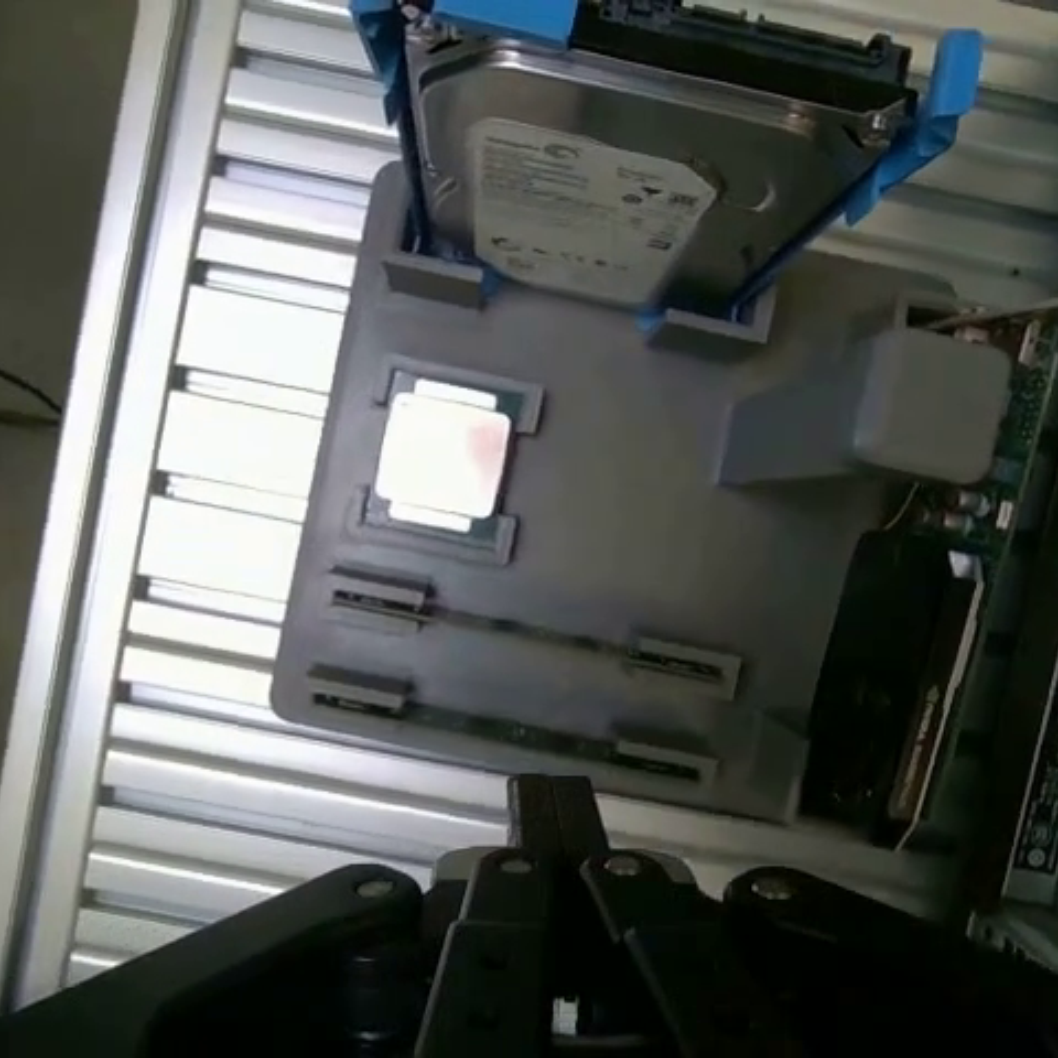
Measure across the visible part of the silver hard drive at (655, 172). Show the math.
Physical span ≈ 10.0 cm
Opposite edges: (418, 138), (841, 200)
Span in pixels = sqrt((841 - 418)^2 + (200 - 138)^2) = 428 px
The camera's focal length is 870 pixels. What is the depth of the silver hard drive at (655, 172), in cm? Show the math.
Depth = focal length * physical span / span in pixels = 870 * 10.0 / 428 = 20.3 cm
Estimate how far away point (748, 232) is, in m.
0.22
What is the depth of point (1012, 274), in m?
0.32
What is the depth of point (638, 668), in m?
0.30
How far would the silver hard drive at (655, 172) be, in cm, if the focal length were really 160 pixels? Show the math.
Depth = focal length * physical span / span in pixels = 160 * 10.0 / 428 = 3.7 cm
